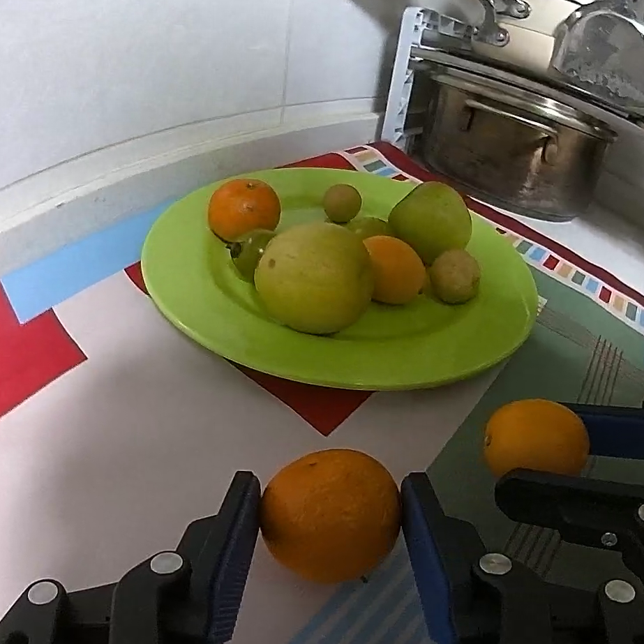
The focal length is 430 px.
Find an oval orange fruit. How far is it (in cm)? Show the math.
Position in the image: (395, 269)
Edge pixels: (392, 237), (402, 305)
Apparent size = √((402 - 392)² + (305 - 237)²) = 69 px
True size ≈ 3.4 cm
Depth = focal length · true size / apparent size = 430 · 3.4 / 69 = 21.2 cm
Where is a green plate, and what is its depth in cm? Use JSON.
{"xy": [195, 318], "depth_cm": 17.4}
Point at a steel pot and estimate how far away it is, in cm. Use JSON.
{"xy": [515, 137], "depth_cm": 29.9}
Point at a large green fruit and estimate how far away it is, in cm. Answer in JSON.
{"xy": [312, 277], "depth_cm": 16.5}
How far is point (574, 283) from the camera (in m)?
0.274
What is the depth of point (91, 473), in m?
0.138
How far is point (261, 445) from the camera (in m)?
0.156
